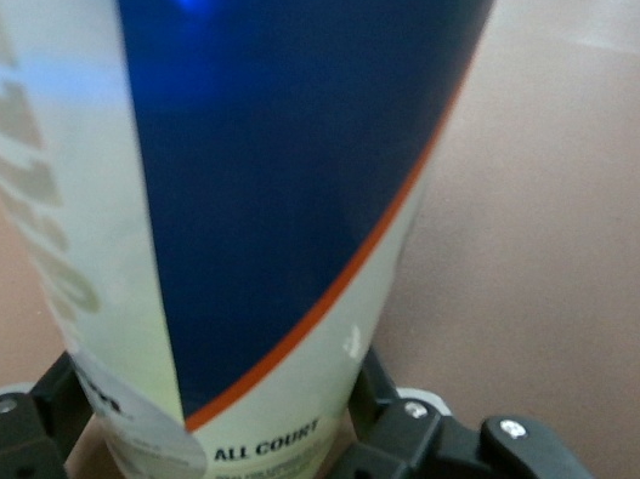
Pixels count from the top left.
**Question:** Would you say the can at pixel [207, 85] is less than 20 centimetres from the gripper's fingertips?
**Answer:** yes

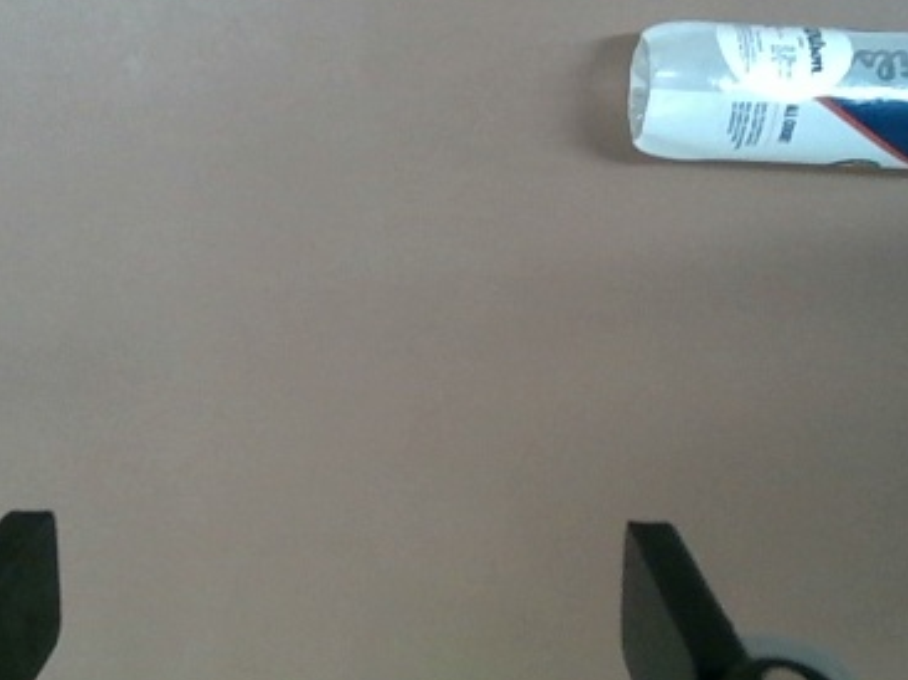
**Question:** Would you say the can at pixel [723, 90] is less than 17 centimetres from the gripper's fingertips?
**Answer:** no

